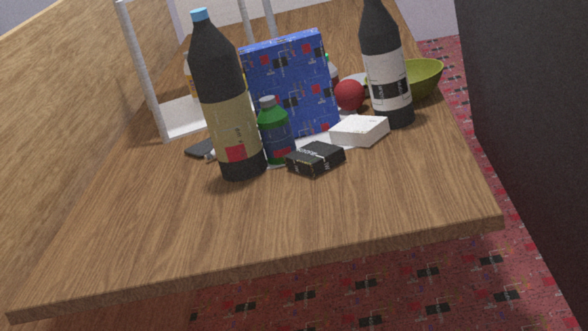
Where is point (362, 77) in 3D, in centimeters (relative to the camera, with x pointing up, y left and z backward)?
(19.4, -15.1, -162.1)

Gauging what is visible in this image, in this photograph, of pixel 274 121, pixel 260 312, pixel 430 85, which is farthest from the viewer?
pixel 260 312

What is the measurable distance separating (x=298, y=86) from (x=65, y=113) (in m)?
0.53

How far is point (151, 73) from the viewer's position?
2.31 metres

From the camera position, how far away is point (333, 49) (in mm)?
2037

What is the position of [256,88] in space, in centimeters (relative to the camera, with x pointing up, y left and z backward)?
(14.8, 7.2, -142.4)

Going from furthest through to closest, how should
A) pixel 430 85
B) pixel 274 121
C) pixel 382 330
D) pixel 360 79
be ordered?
pixel 382 330, pixel 360 79, pixel 430 85, pixel 274 121

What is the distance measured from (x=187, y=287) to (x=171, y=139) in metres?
0.63

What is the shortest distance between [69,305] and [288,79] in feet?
1.94

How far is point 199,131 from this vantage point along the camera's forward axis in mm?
1671

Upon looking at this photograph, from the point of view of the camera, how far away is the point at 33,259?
4.345 feet

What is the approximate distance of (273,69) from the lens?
4.638 feet

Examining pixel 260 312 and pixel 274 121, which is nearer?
pixel 274 121

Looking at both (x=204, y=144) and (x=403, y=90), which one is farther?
(x=204, y=144)

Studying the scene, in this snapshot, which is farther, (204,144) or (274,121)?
(204,144)

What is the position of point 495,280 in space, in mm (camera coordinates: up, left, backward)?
(-310, -541, -1980)

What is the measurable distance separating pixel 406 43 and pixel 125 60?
31.00 inches

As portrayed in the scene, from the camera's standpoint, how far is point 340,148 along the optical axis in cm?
130.5

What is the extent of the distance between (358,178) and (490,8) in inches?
38.75

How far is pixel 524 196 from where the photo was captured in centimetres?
210.1

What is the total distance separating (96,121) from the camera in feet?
5.80

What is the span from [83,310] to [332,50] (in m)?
1.15

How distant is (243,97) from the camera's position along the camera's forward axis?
1.30 m
